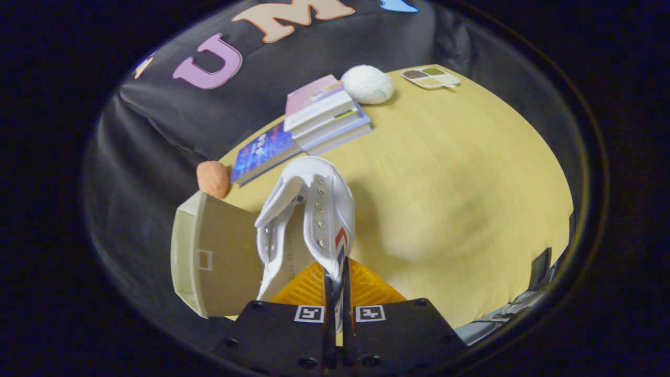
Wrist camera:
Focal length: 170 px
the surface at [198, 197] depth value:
24 cm
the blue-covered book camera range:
45 cm
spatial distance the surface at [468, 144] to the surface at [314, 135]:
33 cm
